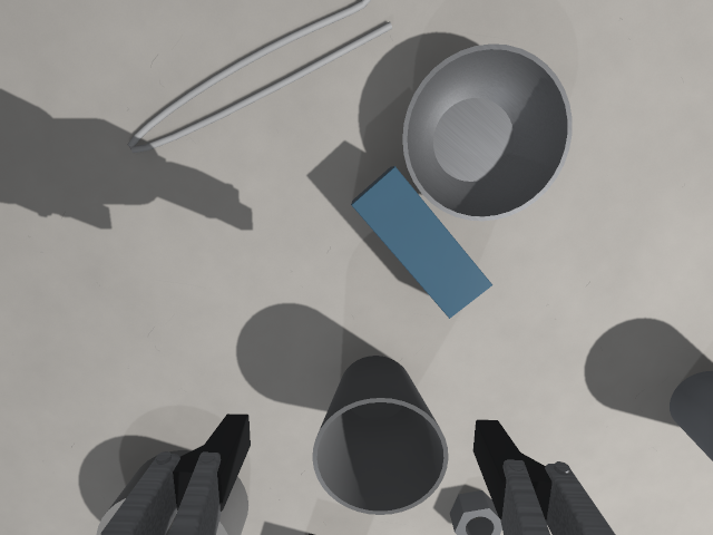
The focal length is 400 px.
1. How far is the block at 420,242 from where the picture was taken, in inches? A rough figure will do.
11in
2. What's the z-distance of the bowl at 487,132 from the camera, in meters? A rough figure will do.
0.29m
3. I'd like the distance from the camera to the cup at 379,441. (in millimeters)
320mm
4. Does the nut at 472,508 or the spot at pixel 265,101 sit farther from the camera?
The nut at 472,508
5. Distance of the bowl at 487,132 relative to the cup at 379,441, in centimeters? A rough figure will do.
25cm
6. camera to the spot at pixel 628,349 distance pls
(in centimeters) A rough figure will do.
33cm
